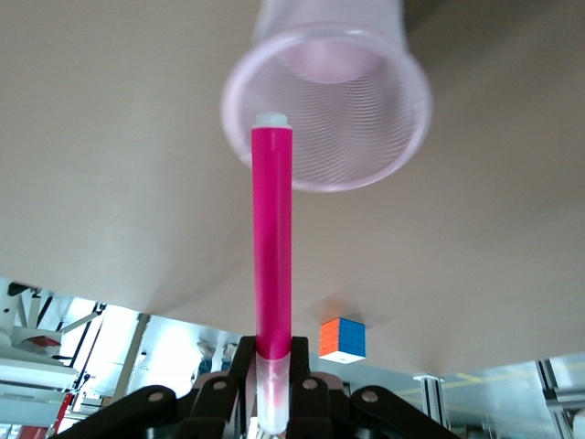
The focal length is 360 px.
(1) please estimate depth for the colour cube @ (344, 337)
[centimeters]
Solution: 60.9 centimeters.
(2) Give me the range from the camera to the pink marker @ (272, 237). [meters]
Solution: 0.130 meters.
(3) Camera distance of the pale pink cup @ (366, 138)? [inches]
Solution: 8.0 inches.
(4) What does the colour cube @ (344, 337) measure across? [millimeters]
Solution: 81 millimeters.
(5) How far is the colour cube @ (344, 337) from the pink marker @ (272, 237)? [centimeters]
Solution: 52.4 centimeters.
